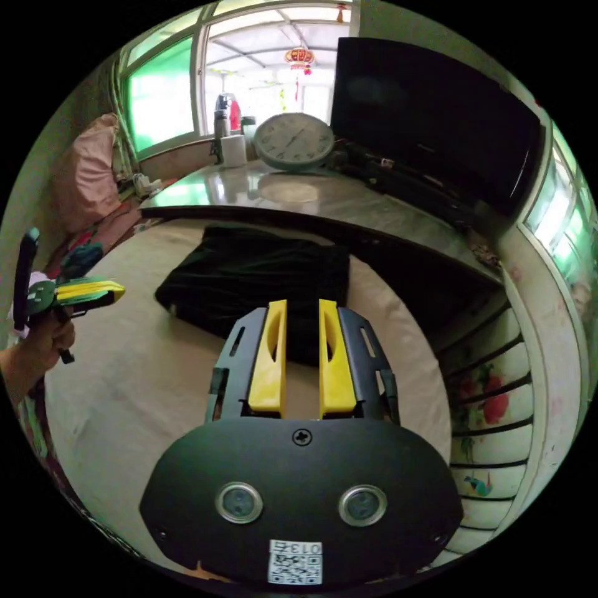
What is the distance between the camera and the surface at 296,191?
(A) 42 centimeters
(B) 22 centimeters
A
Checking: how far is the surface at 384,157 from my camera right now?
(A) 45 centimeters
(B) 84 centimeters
A
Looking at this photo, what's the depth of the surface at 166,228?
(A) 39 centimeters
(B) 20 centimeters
A
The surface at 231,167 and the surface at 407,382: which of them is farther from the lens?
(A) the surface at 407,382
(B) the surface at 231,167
B
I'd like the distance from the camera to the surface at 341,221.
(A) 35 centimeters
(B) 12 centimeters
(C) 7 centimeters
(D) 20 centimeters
A
